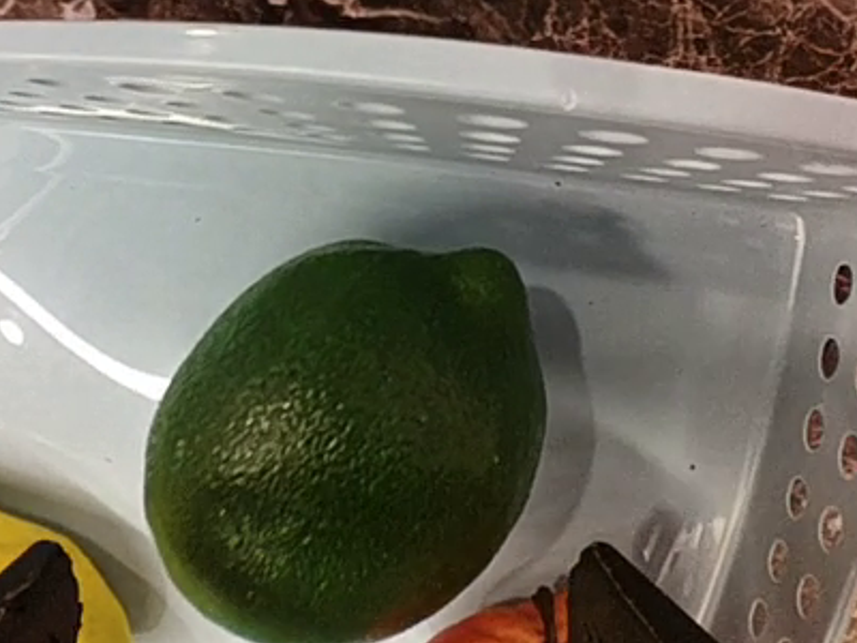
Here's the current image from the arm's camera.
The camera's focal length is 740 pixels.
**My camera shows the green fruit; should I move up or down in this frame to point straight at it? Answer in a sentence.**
Nudge it up.

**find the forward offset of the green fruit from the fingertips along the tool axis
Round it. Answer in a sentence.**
That'd be 0.02m.

